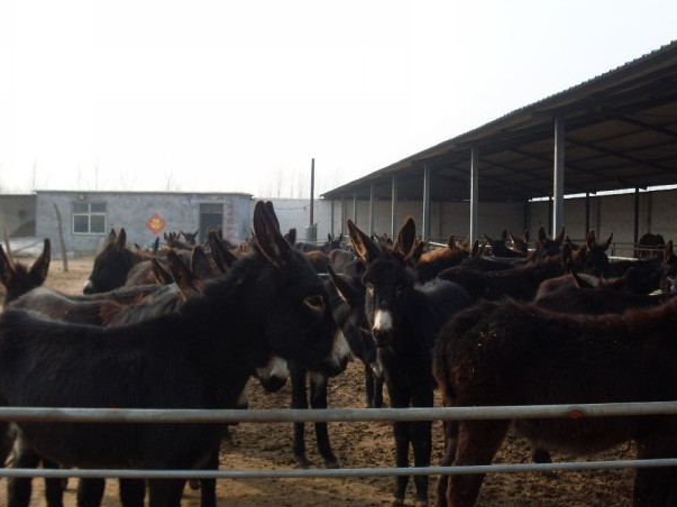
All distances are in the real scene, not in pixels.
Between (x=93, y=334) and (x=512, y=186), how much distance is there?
3311cm

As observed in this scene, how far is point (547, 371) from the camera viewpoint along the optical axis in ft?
12.9

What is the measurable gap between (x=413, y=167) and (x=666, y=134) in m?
10.0

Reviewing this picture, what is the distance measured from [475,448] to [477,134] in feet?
46.4

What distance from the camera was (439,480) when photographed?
4.47 meters

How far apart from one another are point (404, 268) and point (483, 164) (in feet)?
74.4

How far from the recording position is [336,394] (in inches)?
358

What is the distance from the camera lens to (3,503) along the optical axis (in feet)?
15.8

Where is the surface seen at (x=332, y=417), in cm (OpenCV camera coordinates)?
(-2, 59, 221)

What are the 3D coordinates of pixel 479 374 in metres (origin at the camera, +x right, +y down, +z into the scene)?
(0.92, 0.78, 3.97)

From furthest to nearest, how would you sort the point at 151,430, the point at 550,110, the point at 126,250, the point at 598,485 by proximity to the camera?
the point at 550,110, the point at 126,250, the point at 598,485, the point at 151,430

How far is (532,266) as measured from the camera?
8.75 meters

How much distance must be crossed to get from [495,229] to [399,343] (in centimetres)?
3759

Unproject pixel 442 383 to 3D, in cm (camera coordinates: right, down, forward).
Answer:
(75, 93, 438)

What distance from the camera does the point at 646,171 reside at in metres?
25.3

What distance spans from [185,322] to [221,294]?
254 mm

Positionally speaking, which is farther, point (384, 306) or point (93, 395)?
point (384, 306)

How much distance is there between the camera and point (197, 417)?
2.19 metres

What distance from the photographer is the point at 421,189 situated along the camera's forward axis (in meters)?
38.6

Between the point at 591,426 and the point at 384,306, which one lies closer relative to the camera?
the point at 591,426

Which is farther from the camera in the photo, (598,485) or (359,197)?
(359,197)

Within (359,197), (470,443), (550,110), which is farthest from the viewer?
(359,197)

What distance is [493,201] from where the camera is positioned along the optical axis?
41712mm
